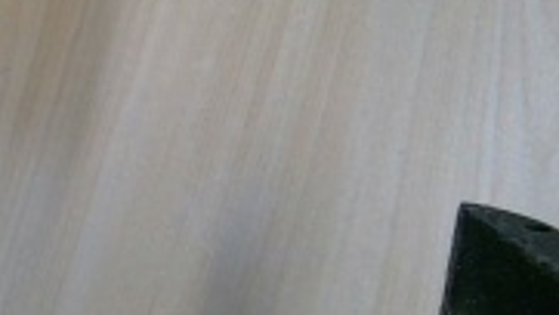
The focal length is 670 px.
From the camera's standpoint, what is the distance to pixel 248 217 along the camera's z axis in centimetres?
18.8

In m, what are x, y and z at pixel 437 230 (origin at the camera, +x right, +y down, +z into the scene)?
(0.042, 0.020, 0.193)

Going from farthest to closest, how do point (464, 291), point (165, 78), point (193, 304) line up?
point (165, 78), point (193, 304), point (464, 291)

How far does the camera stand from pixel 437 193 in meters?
0.197

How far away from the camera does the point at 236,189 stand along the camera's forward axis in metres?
0.190

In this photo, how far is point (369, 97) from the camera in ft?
0.672

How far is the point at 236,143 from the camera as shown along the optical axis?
195 millimetres

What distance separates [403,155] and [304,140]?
2.8 centimetres

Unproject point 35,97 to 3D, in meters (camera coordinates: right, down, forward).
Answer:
(-0.073, -0.018, 0.193)

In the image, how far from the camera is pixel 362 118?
20.2 cm

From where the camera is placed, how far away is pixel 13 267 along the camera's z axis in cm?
17.5

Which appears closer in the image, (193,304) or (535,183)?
(193,304)

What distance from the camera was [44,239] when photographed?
0.178 m

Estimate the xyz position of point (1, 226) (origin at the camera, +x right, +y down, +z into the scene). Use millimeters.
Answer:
(-78, 19, 178)

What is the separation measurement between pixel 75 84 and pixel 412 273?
110 millimetres

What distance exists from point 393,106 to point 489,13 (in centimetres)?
4.3

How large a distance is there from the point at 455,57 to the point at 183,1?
82mm

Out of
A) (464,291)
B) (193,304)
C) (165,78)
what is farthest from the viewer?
(165,78)

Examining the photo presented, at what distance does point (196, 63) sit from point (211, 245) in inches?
2.20

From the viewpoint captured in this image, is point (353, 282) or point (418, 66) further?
point (418, 66)

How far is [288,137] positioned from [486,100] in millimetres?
58

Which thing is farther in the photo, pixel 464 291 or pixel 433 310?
pixel 433 310

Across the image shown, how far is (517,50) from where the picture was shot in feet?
0.707
